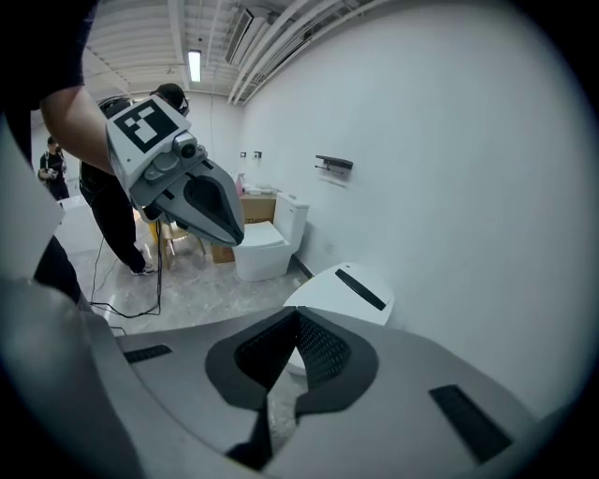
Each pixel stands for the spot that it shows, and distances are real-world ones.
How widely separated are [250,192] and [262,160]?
3.767 feet

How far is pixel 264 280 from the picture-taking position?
51.37 inches

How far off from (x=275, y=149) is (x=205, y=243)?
1569mm

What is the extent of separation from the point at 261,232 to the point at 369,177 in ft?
3.04

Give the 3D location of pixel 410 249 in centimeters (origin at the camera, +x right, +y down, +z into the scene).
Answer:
(60.4, 6.2, 64.4)

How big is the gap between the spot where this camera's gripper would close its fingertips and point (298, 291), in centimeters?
58.7

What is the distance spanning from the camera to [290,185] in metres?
1.56

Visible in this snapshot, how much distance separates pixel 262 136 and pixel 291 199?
187.8 centimetres

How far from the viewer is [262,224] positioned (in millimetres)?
1312

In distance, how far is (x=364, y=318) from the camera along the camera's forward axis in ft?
1.78

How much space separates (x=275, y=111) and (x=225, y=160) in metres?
2.86

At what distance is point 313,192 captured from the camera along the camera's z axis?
4.112ft

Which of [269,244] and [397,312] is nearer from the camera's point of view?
[397,312]

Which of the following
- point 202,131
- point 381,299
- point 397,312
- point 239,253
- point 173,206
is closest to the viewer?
point 173,206

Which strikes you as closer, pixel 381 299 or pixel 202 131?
pixel 381 299

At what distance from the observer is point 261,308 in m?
1.03

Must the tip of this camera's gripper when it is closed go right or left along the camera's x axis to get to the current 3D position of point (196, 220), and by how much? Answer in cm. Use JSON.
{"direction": "left", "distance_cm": 9.4}

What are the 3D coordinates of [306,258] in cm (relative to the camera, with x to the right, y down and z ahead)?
(8.6, 21.5, 144.3)

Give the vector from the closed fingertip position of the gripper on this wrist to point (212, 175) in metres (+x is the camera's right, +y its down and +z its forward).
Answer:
(-0.095, -0.128, 0.040)

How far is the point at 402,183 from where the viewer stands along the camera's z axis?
2.097ft

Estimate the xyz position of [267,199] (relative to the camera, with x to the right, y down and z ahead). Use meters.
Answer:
(-0.297, -0.366, 1.314)

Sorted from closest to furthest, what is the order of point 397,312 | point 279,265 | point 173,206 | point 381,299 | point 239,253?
point 173,206
point 381,299
point 397,312
point 239,253
point 279,265

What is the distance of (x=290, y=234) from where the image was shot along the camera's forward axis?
1.16 m

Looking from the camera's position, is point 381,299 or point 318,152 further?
point 318,152

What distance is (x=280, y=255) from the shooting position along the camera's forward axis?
47.95 inches

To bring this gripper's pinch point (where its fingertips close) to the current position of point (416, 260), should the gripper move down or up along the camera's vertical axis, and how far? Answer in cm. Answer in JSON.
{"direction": "down", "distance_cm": 6.8}

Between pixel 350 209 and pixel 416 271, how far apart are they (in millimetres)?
573
